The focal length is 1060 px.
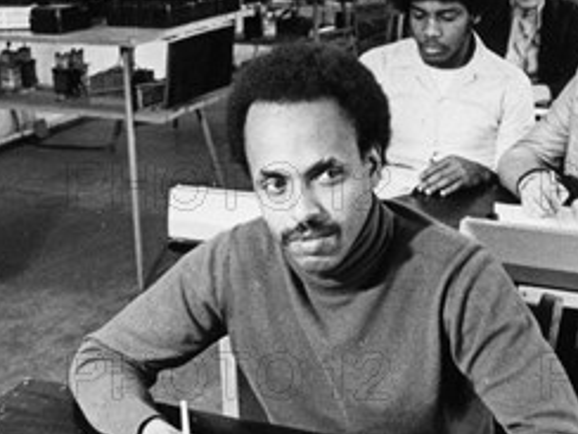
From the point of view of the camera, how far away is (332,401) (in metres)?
1.41

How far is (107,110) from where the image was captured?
12.7 feet

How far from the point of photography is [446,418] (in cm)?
140

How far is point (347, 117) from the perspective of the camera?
1.30 meters

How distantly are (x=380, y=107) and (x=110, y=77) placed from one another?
304cm

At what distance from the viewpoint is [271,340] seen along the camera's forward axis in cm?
141

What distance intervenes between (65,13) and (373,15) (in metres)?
3.14

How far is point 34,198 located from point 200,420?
3.79 m

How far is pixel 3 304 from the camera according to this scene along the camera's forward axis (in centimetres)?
367

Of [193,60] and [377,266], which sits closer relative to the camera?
[377,266]

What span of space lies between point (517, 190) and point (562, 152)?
0.21 metres

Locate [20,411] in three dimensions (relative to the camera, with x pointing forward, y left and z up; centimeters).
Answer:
(140, 36, -26)

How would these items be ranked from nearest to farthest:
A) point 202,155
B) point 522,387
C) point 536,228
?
point 522,387 < point 536,228 < point 202,155

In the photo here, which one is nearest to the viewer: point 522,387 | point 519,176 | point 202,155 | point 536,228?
point 522,387

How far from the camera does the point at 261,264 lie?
1.40 m

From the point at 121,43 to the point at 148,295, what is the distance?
2219mm

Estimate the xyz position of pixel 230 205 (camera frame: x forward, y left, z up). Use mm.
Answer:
(2176, 119, 24)

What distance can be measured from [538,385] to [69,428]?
0.59 metres

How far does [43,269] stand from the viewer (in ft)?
13.2

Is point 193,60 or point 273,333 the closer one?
point 273,333

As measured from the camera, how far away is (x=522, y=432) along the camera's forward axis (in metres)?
1.20

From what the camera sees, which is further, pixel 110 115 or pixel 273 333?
pixel 110 115

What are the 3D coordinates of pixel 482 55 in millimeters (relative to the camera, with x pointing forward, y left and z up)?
(2870, -519, 432)
